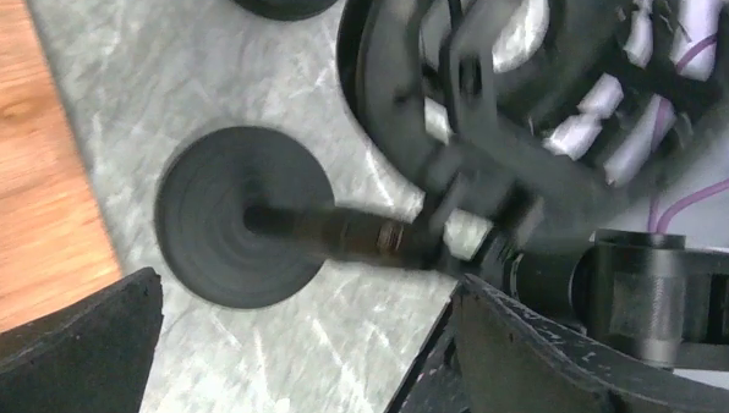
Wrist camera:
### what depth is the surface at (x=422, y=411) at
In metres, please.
0.387

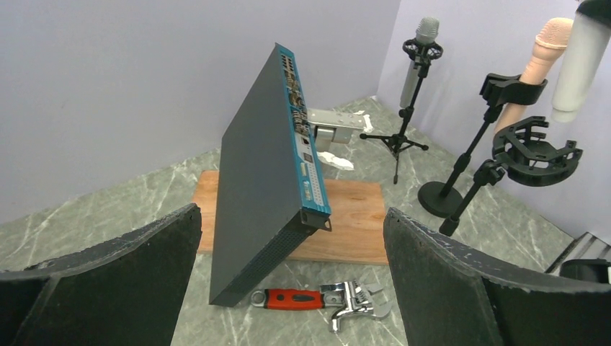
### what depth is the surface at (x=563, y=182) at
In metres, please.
0.733

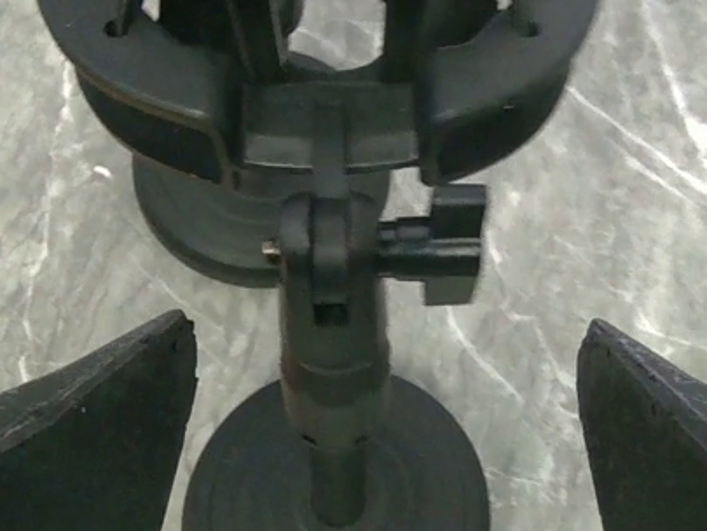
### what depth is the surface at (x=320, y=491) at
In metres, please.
0.241

